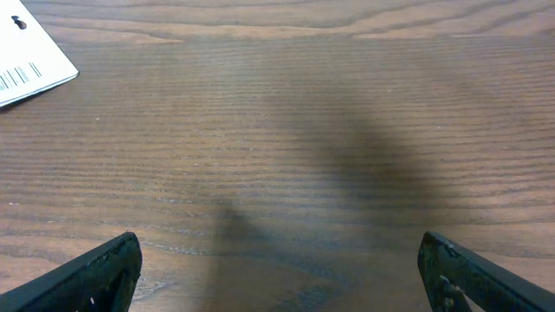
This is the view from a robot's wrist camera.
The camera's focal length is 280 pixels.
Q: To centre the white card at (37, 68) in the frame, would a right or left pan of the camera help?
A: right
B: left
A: B: left
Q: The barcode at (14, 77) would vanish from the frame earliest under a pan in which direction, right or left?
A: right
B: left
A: A: right
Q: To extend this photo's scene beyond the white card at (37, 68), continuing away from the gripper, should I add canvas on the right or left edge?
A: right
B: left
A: B: left
